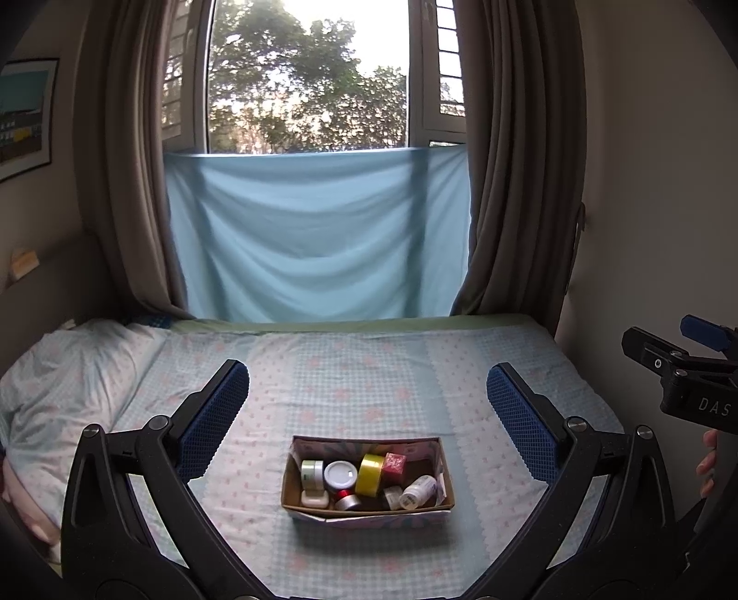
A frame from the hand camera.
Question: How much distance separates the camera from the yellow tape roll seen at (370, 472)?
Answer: 462 mm

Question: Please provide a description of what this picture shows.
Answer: The picture shows an open box of small containers and other items on a patterned bed in front of a curtained window, with black and blue gripper jaws in the foreground.

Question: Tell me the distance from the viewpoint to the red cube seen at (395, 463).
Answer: 467 mm

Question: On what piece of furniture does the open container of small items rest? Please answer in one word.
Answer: Bed

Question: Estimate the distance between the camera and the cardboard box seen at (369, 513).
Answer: 374 mm

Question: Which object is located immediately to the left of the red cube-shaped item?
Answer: A yellow cylindrical object is immediately to the left of the red item.

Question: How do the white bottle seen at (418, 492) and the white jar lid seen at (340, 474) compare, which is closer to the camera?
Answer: The white bottle

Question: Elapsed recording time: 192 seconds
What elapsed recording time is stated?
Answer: The stated elapsed recording time is 192 seconds.

